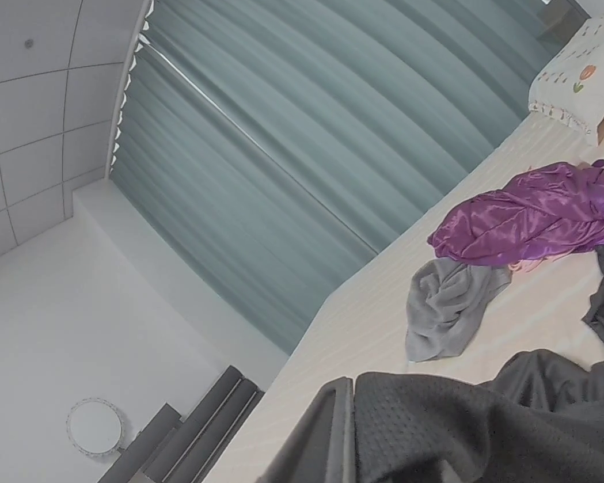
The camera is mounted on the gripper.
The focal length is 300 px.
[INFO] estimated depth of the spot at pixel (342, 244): 2.04m
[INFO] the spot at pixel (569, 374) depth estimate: 0.21m
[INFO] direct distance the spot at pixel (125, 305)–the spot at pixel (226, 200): 1.58m
